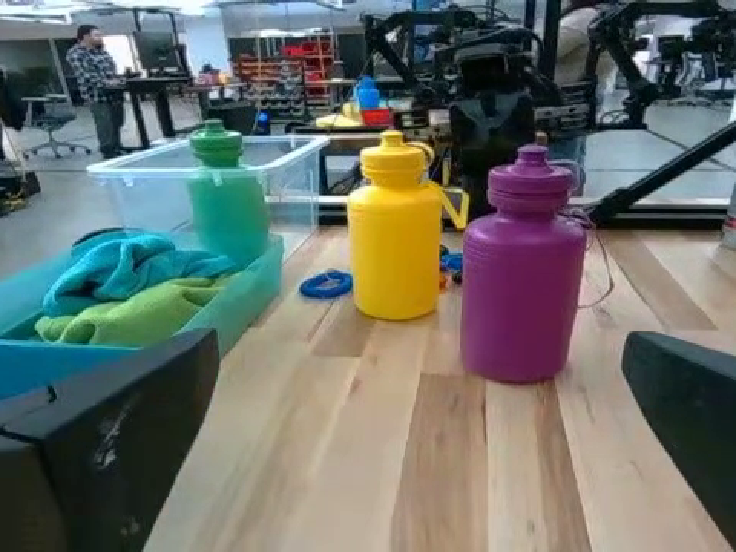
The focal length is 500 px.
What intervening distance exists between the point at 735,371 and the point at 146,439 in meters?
0.092

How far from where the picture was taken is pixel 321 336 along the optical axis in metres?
0.483

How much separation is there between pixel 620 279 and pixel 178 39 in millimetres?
3926

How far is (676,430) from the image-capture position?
86 millimetres

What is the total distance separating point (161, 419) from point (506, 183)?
0.312 m

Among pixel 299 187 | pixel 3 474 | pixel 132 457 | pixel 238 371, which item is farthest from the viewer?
pixel 299 187

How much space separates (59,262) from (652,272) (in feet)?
2.188

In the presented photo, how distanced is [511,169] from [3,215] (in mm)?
4128

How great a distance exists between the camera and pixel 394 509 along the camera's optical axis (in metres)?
0.295

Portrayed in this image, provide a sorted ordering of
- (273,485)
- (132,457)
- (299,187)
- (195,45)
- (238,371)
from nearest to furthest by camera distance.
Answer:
(132,457), (273,485), (238,371), (299,187), (195,45)

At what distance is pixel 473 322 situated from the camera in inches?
15.76

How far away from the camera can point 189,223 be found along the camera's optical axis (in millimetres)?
613

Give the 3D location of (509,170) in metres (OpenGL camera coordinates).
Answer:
(0.101, 0.075, -0.353)

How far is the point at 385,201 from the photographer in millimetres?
449

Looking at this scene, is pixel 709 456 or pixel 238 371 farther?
pixel 238 371

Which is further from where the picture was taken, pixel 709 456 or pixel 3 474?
pixel 709 456

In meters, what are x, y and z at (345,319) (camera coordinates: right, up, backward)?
(-0.023, -0.045, -0.513)

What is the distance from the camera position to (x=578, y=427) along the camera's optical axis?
1.156ft

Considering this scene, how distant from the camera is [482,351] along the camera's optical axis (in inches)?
15.87

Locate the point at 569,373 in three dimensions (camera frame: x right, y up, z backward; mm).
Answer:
(167, -81, -411)

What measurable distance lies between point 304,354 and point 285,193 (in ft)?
0.885

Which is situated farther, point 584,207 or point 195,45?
point 195,45

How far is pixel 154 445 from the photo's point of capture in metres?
0.079
